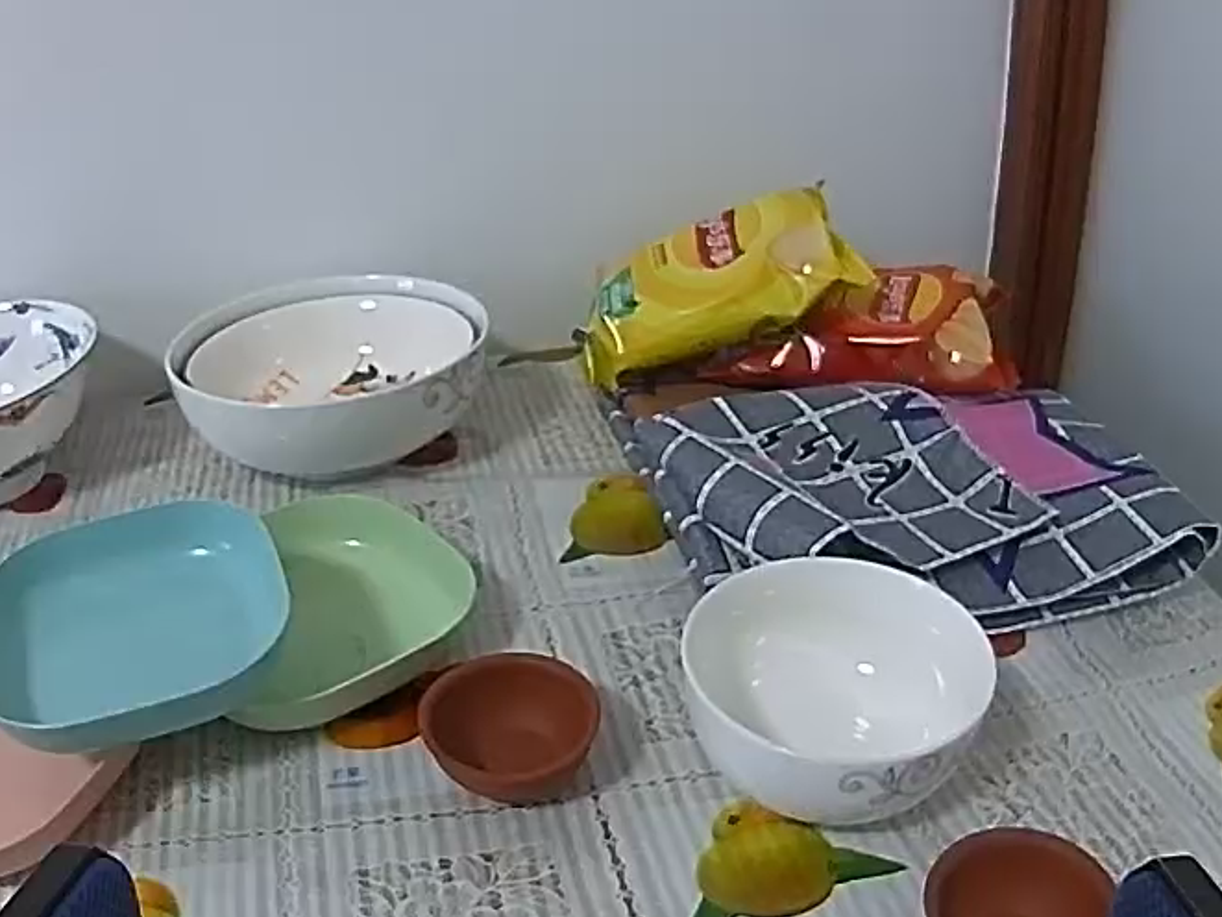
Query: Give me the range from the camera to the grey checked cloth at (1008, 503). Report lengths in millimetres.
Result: 571
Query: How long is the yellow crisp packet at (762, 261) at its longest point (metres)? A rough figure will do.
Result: 0.17
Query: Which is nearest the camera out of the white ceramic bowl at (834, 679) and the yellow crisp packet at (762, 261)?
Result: white ceramic bowl
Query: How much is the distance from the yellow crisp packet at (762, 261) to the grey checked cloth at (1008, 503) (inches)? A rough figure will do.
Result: 9
